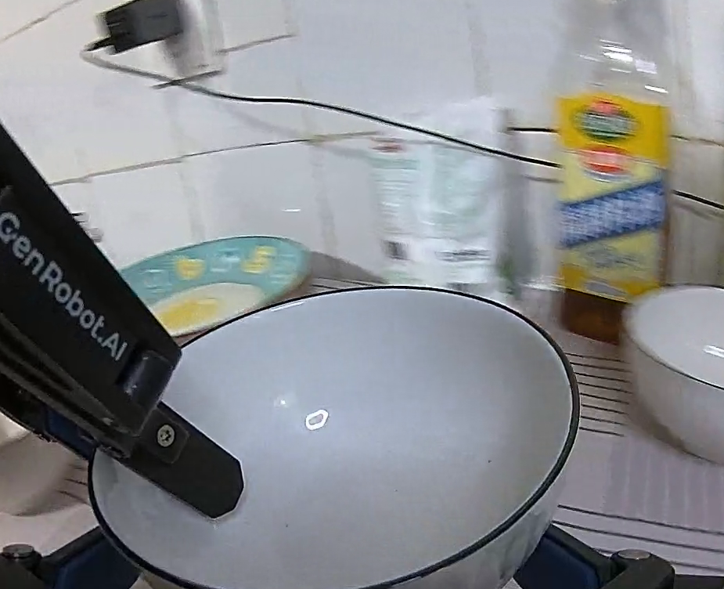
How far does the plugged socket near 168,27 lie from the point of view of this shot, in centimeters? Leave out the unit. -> 45
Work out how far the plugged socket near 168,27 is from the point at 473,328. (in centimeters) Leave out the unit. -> 44
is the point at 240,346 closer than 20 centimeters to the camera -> Yes.
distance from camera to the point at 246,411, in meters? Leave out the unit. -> 0.15
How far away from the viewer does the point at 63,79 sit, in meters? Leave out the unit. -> 0.56
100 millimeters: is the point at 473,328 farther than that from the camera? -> Yes.
